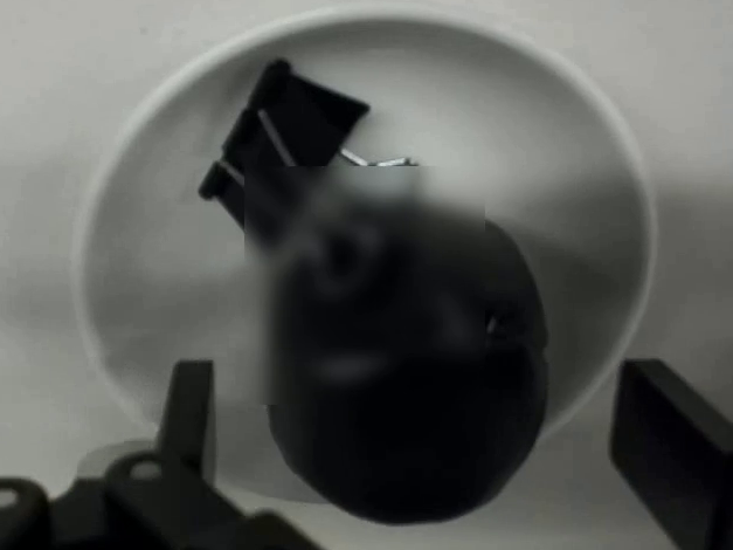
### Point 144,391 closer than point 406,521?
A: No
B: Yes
A

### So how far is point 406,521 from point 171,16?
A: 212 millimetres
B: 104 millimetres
B

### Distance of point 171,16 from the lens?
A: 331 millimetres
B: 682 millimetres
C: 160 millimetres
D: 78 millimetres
C

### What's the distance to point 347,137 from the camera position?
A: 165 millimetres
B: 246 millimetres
A

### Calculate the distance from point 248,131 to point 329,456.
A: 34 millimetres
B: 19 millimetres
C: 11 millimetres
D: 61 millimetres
D

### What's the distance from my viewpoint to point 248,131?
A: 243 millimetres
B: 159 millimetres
B

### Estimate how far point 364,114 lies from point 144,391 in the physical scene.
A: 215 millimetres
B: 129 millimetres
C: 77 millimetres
C

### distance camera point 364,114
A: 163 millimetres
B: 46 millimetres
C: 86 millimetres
A

